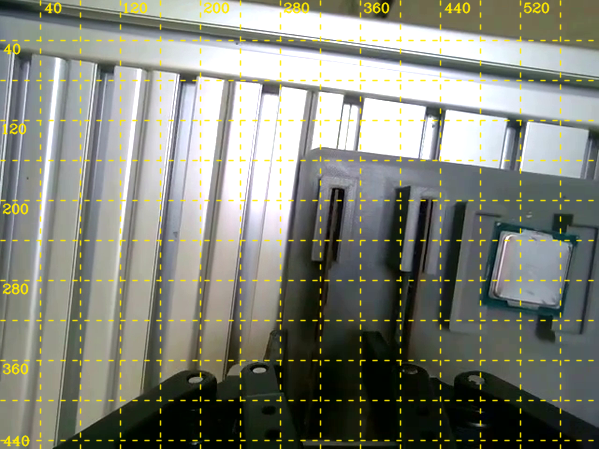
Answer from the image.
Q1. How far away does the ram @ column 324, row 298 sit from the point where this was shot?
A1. 166mm

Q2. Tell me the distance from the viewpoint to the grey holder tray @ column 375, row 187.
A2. 168mm

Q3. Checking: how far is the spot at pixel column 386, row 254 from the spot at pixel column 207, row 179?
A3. 91mm

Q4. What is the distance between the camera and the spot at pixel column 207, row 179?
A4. 176mm

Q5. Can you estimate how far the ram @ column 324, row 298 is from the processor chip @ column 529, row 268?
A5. 89mm

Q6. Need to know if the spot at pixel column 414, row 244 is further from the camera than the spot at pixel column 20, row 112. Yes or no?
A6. No

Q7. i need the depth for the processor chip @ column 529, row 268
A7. 158mm

